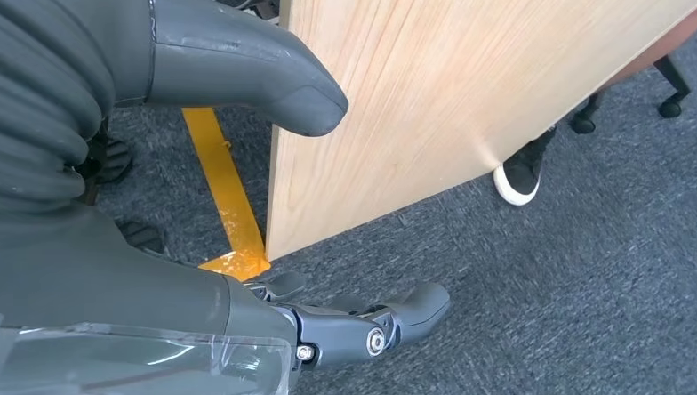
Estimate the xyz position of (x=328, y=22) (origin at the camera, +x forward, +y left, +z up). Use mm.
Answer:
(254, 13, 117)

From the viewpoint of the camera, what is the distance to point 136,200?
2.751ft

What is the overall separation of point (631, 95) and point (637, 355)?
3.176 ft

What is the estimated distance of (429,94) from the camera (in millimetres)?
435

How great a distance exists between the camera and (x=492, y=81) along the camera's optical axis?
48.2 cm

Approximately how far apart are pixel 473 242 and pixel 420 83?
0.70 m

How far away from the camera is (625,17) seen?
47.6 centimetres

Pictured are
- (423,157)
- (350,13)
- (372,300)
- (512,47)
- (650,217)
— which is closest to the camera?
(350,13)

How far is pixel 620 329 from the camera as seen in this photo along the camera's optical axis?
1.02m

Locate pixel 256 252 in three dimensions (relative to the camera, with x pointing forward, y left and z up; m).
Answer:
(0.858, 0.206, -0.123)

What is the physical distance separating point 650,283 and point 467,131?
0.91 metres

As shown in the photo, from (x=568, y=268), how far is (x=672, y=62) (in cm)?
95.4

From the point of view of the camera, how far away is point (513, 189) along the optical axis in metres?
1.06

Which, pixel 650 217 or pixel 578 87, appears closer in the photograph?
pixel 578 87

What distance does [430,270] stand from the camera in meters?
0.95

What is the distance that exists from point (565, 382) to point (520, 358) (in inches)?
5.01

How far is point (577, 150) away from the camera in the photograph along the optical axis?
49.22 inches

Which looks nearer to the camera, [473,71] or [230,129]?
[473,71]

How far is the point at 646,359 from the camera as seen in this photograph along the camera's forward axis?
1002 mm

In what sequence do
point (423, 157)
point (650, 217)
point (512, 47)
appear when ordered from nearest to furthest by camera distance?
point (512, 47)
point (423, 157)
point (650, 217)

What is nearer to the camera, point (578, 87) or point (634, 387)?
point (578, 87)

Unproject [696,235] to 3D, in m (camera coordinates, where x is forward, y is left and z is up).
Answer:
(1.232, -1.127, -0.122)

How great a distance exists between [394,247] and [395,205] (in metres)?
0.11
